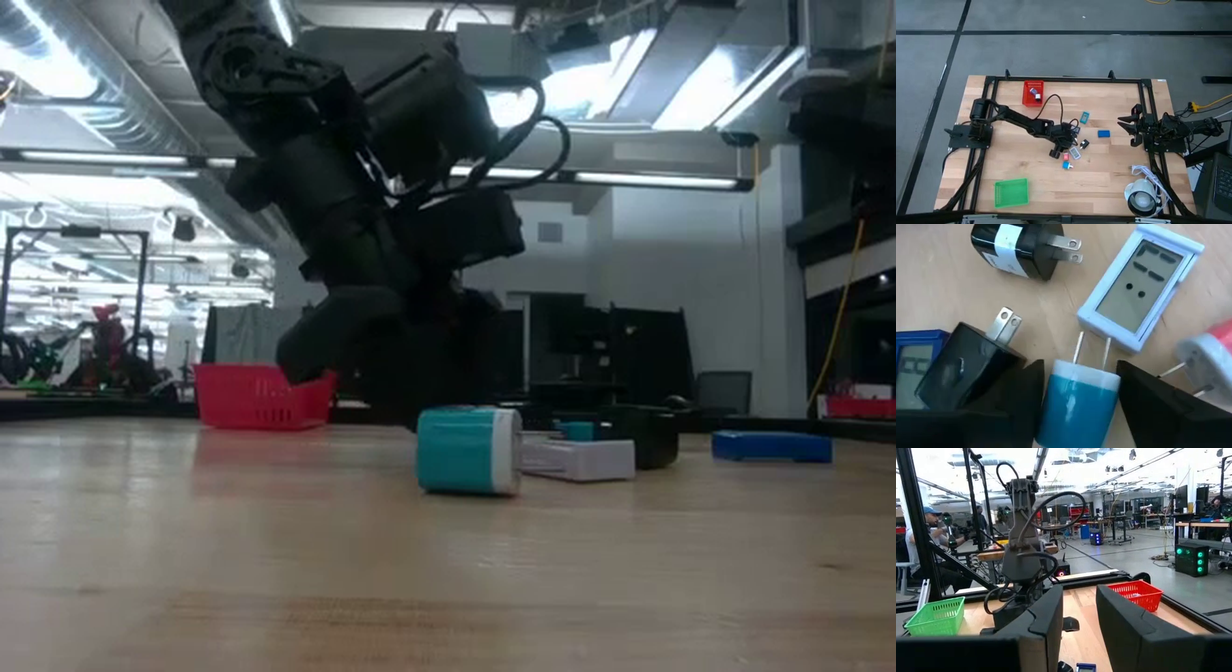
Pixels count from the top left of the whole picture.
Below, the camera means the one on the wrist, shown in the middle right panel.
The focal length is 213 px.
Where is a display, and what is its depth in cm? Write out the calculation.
Pixel: (1140, 284)
Endpoints: (1115, 321), (1163, 248)
Size in pixels = √((1163 − 1115)² + (321 − 248)²) = 87 px
True size ≈ 4.5 cm
Distance from the camera = focal length × true size ÷ size in pixels = 213 × 4.5 ÷ 87 = 11.0 cm
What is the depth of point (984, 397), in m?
0.066
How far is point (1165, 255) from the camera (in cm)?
10.5
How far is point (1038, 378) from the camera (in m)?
0.088
